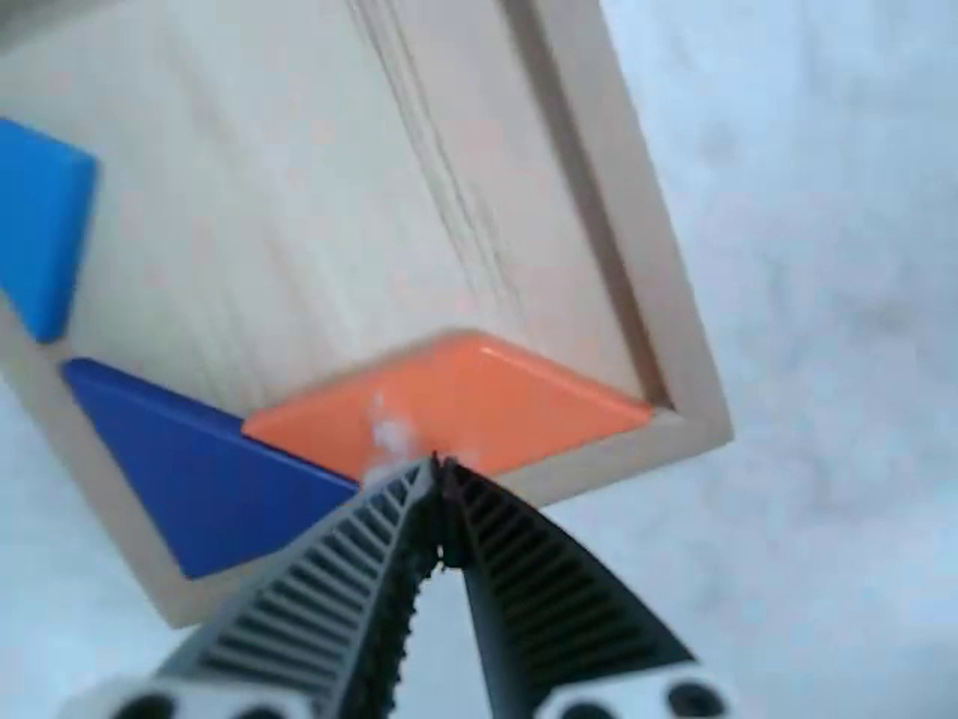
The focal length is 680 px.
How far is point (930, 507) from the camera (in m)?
0.13
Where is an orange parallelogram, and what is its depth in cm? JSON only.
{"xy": [448, 399], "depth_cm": 11.5}
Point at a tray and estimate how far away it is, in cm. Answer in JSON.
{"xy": [629, 223], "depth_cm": 10.6}
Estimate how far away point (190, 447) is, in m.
0.12
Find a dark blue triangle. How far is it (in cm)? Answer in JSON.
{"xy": [187, 465], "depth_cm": 11.7}
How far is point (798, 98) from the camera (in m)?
0.10
